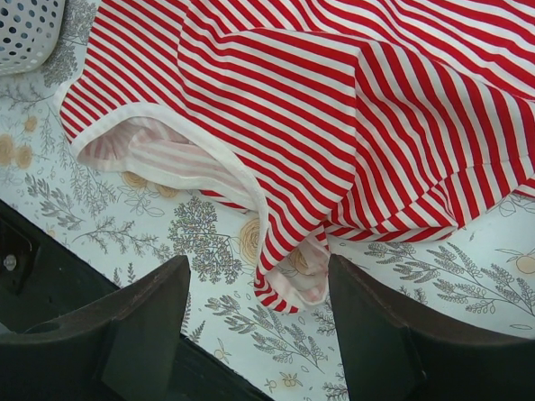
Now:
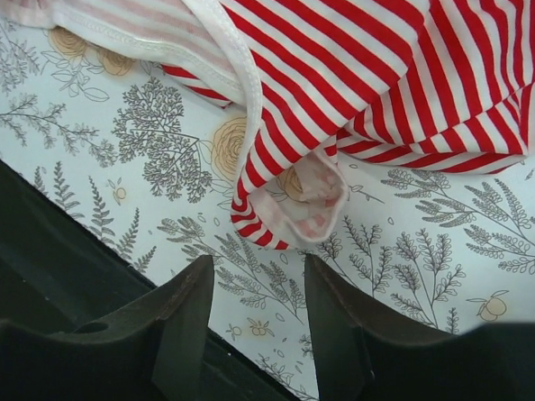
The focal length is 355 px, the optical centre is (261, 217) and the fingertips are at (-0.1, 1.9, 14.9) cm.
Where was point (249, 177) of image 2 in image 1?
[262, 263]
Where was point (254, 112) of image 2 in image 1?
[263, 216]
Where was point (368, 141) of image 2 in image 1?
[345, 227]
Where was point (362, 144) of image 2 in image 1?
[342, 230]
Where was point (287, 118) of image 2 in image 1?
[284, 219]
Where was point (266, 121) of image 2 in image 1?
[271, 222]
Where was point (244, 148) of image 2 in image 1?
[260, 241]
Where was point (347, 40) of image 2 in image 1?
[312, 169]
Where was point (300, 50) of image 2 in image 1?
[286, 176]
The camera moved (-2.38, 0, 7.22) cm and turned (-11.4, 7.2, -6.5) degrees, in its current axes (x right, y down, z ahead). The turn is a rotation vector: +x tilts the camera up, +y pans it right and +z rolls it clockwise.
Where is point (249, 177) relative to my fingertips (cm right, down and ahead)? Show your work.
In image 1: (262, 263)
Lens distortion: small
Without the rotation = (262, 263) rotated by (11.4, -7.2, 6.5) degrees = (216, 189)
Disparity in x = 216 − 249 = -33 px
Pixels from centre = 216 − 261 = -45 px
Depth = (focal length × move right − pixels from centre × move ahead) / disparity = (355 × (-2.38) − (-45) × 7.22) / (-33) = (-844.9 − (-324.9)) / (-33) = -520 / (-33) = 15.8 cm
Right of the camera = (x − centre x) × depth / focal length = (249 − 261) × 15.8 / 355 = -0.5 cm
Down from the camera = (y − centre y) × depth / focal length = (177 − 217) × 15.8 / 355 = -1.8 cm
From the fingertips = (right, down, depth) − fingertips = (-0.5, -1.8, 15.8) − (-0.1, 1.9, 14.9) = (-0.4, -3.7, 0.9) cm
Between the fingers? no
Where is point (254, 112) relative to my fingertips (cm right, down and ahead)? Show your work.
In image 1: (263, 216)
Lens distortion: small
Without the rotation = (263, 216) rotated by (11.4, -7.2, 6.5) degrees = (222, 142)
Disparity in x = 222 − 254 = -32 px
Pixels from centre = 222 − 261 = -39 px
Depth = (focal length × move right − pixels from centre × move ahead) / disparity = (355 × (-2.38) − (-39) × 7.22) / (-32) = (-844.9 − (-281.58)) / (-32) = -563.32 / (-32) = 17.6 cm
Right of the camera = (x − centre x) × depth / focal length = (254 − 261) × 17.6 / 355 = -0.3 cm
Down from the camera = (y − centre y) × depth / focal length = (112 − 217) × 17.6 / 355 = -5.2 cm
From the fingertips = (right, down, depth) − fingertips = (-0.3, -5.2, 17.6) − (-0.1, 1.9, 14.9) = (-0.2, -7.1, 2.7) cm
Between the fingers? no
